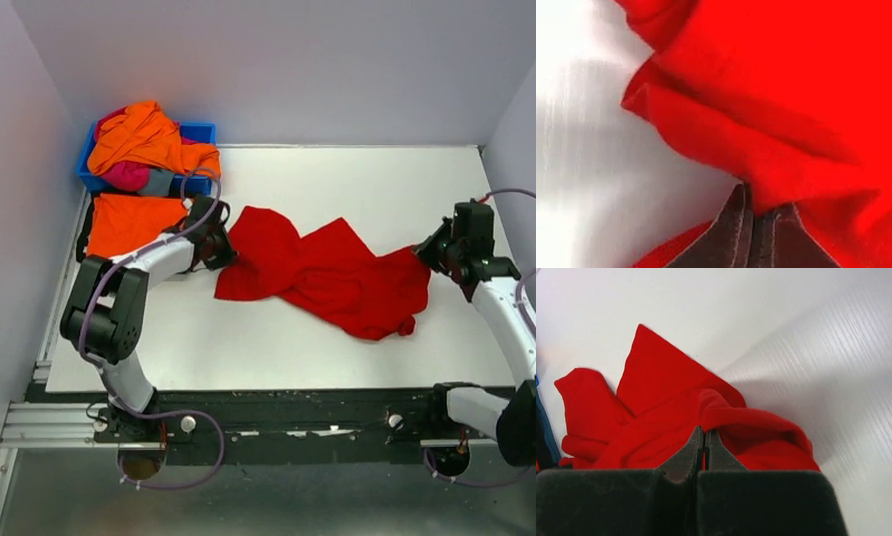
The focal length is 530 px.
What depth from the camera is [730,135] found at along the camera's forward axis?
142mm

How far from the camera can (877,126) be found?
15.9 centimetres

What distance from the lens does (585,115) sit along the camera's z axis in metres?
0.150

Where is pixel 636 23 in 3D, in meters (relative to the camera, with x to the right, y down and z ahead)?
(-0.019, -0.027, 0.133)

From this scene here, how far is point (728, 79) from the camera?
0.139m

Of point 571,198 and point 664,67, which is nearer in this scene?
point 664,67

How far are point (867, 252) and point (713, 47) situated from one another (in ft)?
0.259

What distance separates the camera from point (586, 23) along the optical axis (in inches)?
5.53

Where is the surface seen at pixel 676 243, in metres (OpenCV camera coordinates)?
(-0.011, 0.034, 0.170)

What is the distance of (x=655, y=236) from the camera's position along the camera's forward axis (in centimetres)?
17.0

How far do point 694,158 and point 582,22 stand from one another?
4.5cm

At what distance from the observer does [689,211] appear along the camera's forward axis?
0.558 feet

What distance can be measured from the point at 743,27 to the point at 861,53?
40 millimetres

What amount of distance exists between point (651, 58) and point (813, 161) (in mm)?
53

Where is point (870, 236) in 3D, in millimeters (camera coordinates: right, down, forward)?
(49, 32, 160)

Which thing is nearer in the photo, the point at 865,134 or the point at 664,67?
the point at 664,67

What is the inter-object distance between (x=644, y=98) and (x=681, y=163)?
0.028 metres

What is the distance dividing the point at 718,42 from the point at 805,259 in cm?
6.6

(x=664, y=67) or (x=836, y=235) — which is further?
(x=836, y=235)

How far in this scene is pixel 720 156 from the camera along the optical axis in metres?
0.143

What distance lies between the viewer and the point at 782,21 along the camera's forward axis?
0.141 metres
